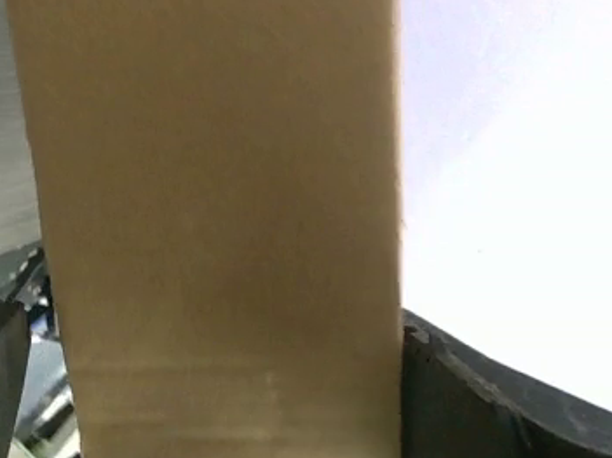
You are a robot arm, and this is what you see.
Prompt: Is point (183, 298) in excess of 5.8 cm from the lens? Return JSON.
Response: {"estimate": true}

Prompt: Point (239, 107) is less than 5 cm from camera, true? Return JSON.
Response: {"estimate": false}

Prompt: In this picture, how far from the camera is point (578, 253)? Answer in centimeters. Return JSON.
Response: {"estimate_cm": 82.4}

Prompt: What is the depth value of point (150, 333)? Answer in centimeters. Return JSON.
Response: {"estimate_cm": 11.4}

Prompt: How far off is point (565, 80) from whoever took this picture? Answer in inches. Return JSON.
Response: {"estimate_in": 31.0}

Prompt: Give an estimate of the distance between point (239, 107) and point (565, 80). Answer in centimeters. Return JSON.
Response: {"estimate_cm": 75.6}

